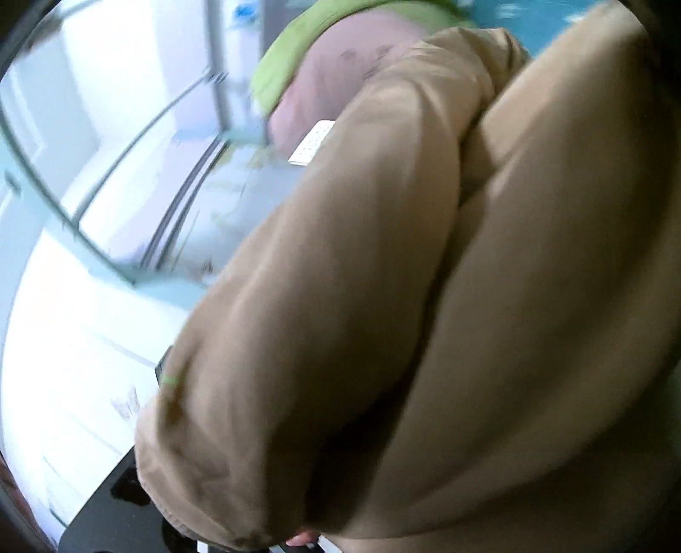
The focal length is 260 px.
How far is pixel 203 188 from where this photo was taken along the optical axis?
1.086 m

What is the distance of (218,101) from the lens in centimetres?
94.3

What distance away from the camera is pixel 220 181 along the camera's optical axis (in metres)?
1.108

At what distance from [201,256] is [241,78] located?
80.7cm

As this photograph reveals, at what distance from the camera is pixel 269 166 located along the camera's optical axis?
116.3 cm

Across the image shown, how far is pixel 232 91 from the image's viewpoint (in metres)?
0.900

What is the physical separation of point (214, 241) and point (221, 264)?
0.370 feet

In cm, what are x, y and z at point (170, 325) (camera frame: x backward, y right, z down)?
(-86.9, -65.8, 17.6)

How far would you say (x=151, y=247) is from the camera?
37.69 inches

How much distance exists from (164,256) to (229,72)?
858 millimetres

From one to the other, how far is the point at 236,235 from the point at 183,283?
30.0cm

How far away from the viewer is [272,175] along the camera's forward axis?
1146 mm

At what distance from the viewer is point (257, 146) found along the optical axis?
3.926 feet

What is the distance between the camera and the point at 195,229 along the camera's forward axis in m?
1.021

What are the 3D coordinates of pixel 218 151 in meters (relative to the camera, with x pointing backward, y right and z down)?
(-1.146, -0.624, -0.665)

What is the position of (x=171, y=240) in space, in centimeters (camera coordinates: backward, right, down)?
(-97.8, -73.0, -17.1)

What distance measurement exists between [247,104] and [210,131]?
0.280m
